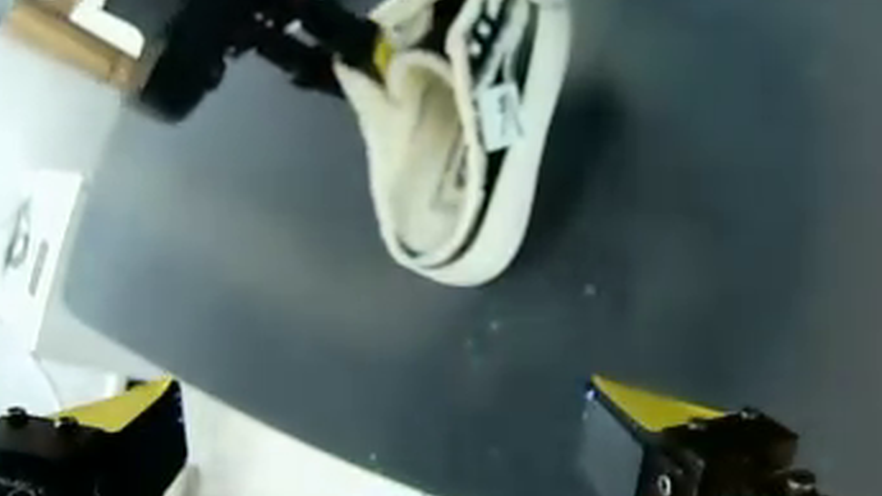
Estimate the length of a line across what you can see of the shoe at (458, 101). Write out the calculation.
Actual size ~ 13.2 cm
Edge pixels: (337, 72), (548, 123)
Size in pixels = sqrt((548 - 337)**2 + (123 - 72)**2) = 217 px
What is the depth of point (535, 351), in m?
0.292
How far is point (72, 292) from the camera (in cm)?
66.2
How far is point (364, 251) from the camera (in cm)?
38.8
